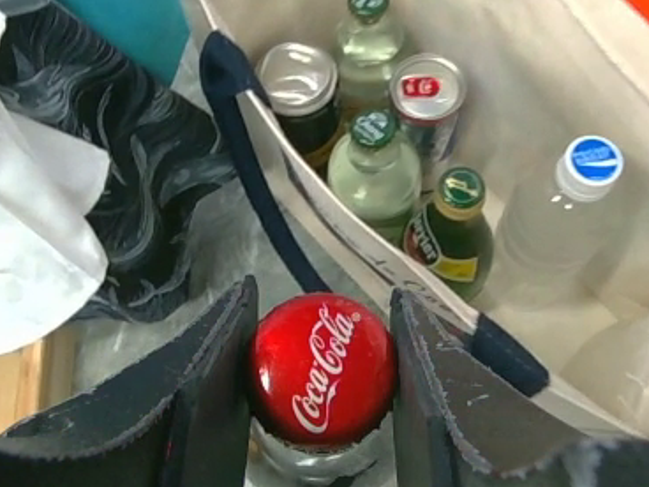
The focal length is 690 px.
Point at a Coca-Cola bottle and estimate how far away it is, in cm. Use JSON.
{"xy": [325, 364], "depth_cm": 9.9}
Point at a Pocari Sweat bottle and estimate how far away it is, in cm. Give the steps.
Location: (563, 214)
Edge pixels: (514, 194), (597, 250)
Size in pixels = sqrt((597 - 514)^2 + (250 - 194)^2) = 100 px
Actual size: about 6.0 cm
Distance from the camera = focal length * actual size / size in pixels = 690 * 6.0 / 100 = 41.4 cm
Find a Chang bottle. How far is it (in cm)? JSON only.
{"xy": [447, 233], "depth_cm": 41.0}
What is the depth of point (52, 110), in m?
0.305
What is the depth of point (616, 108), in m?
0.370
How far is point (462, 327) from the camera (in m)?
0.297
